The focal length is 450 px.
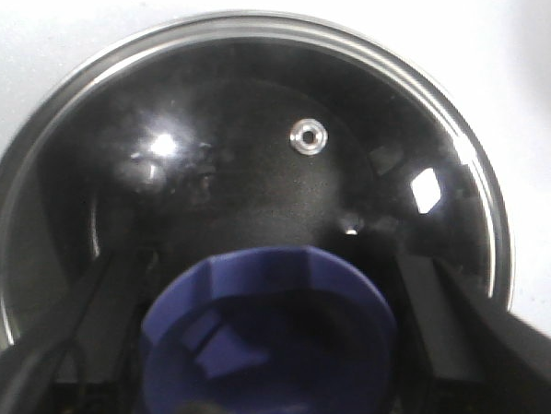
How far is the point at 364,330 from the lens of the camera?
0.10m

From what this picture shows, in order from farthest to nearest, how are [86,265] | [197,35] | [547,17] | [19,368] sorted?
[547,17] → [86,265] → [197,35] → [19,368]

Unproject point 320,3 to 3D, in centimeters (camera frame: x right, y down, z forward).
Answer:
(2.2, -9.9, 21.6)

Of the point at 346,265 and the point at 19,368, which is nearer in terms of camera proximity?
the point at 19,368

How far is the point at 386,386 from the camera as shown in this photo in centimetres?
9.8

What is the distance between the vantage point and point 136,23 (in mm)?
208

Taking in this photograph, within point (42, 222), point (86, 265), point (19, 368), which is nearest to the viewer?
point (19, 368)

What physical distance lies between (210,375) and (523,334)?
0.200 feet

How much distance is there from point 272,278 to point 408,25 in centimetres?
17.9

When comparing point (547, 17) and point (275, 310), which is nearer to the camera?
point (275, 310)

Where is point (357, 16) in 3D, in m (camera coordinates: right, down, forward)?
(0.040, -0.094, 0.219)

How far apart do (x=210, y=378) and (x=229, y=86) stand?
133 mm

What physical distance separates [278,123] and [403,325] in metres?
0.13

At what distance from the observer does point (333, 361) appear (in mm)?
100

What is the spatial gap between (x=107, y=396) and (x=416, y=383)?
2.17 inches

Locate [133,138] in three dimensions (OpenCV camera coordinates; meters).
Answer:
(-0.062, -0.030, 0.195)

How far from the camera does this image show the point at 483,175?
15.1 centimetres

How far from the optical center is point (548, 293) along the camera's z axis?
26.8 cm

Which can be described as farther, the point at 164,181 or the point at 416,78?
the point at 164,181

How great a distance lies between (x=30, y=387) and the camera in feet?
0.23

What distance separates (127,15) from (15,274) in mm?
127

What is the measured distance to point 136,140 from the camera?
0.20 metres

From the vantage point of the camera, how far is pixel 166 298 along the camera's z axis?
0.306 feet
